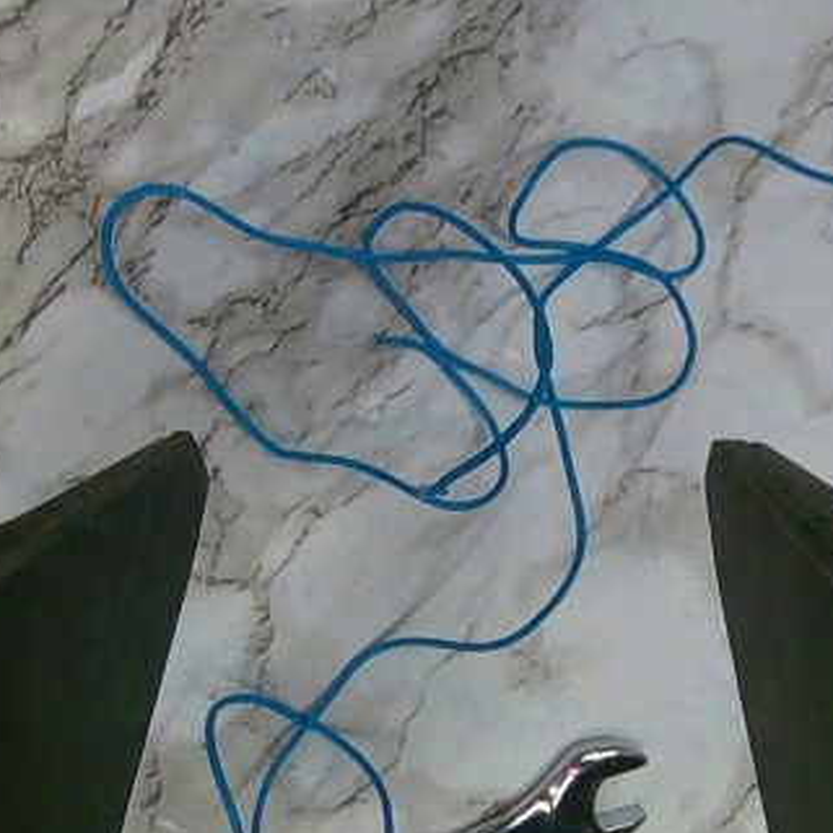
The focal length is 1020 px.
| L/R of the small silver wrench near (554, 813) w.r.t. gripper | right |
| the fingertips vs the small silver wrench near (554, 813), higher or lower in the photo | higher |
